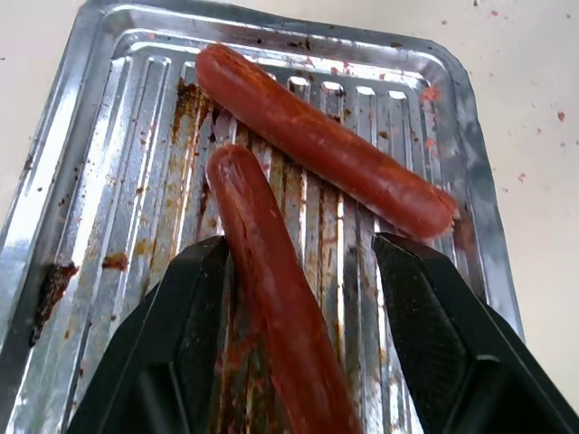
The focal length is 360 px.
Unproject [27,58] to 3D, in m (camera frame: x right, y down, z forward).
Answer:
(-0.084, -0.052, 0.117)

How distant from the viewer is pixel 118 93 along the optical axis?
0.116 meters

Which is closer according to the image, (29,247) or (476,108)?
(29,247)

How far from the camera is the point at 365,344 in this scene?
0.098 m

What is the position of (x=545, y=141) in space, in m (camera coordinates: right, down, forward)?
(0.109, -0.031, 0.146)

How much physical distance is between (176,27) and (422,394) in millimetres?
136

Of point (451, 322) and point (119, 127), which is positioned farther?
point (119, 127)

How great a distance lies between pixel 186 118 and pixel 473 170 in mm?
99

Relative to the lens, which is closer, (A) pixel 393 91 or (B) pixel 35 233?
(B) pixel 35 233

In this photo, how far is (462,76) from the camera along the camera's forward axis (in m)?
0.139

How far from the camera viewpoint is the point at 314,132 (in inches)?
4.27

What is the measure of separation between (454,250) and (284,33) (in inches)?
3.82

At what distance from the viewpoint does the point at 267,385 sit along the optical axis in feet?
0.301

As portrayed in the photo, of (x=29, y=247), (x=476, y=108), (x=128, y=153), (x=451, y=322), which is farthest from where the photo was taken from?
(x=476, y=108)

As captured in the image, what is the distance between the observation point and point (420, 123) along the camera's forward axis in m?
0.133

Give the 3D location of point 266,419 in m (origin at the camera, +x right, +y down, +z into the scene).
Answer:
(-0.004, 0.051, 0.090)

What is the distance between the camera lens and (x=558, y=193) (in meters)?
0.137

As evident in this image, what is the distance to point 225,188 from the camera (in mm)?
102

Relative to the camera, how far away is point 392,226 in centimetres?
11.6

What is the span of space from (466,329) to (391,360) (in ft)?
0.136

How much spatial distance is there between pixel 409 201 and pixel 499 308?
39 mm

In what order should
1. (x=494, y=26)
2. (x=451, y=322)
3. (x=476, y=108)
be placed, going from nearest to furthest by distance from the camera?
(x=451, y=322) < (x=476, y=108) < (x=494, y=26)

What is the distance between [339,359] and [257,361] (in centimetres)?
2.3
